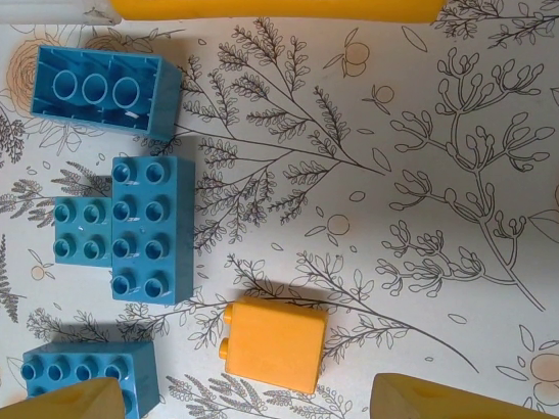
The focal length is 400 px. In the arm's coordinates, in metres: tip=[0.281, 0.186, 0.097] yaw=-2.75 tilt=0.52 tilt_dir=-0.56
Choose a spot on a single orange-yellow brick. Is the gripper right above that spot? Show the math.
Single orange-yellow brick: pixel (275, 345)
Spot straight below the gripper: (299, 327)
Gap right in the picture ≈ -0.010 m
Gap up in the picture ≈ -0.009 m
Picture right, in the arm's axes = (cos(yaw), sin(yaw)) = (cos(-2.75), sin(-2.75)) = (-0.924, -0.382)
Picture up, in the arm's axes = (-sin(yaw), cos(yaw)) = (0.382, -0.924)
Move = gap right · picture right + gap up · picture up = -0.010 · (-0.924, -0.382) + (-0.009) · (0.382, -0.924) = (0.006, 0.012) m
Goal = tip + move = (0.281, 0.186) + (0.006, 0.012) = (0.287, 0.198) m
Distance to move = √(0.006² + 0.012²) = 0.013 m
Lined up (within 0.02 m)? 0.013 < 0.02, so yes
